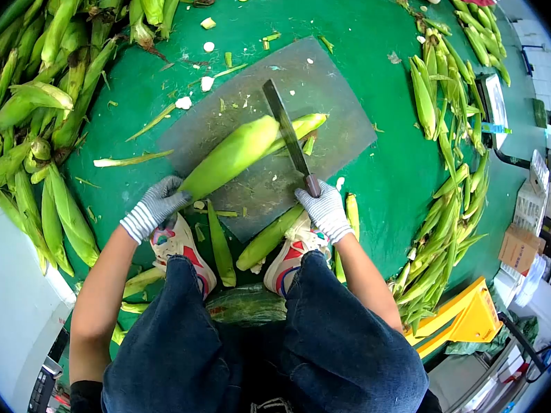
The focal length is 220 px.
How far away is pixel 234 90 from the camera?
387 millimetres

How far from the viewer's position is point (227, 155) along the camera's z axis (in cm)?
35.8

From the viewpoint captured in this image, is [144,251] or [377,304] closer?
[377,304]

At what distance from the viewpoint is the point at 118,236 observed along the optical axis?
0.258 metres

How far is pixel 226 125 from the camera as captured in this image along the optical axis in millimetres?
404

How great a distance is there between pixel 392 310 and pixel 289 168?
0.352 metres

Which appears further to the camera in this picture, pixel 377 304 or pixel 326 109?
pixel 326 109

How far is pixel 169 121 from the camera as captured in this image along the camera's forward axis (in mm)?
383

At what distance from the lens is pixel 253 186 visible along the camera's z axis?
0.463m

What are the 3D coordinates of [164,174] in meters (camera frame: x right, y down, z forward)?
(-0.239, -0.070, 0.415)

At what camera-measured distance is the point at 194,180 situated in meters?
0.350

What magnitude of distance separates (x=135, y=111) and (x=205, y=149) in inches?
7.64

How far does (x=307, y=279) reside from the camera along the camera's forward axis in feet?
1.094

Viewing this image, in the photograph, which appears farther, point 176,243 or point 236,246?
point 236,246

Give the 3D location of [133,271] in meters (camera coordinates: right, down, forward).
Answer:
(-0.380, 0.174, 0.464)

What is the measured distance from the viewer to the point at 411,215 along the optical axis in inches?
24.54

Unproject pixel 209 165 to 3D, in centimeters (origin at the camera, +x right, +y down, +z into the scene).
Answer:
(-11.3, -7.1, 35.5)

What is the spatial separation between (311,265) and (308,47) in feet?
1.535

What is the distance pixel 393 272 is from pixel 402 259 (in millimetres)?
61

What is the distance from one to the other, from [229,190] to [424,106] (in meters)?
0.597

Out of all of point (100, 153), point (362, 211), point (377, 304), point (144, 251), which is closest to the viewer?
point (377, 304)

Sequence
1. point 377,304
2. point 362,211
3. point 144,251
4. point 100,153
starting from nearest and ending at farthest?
point 377,304 < point 100,153 < point 144,251 < point 362,211

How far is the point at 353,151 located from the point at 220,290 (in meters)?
0.504
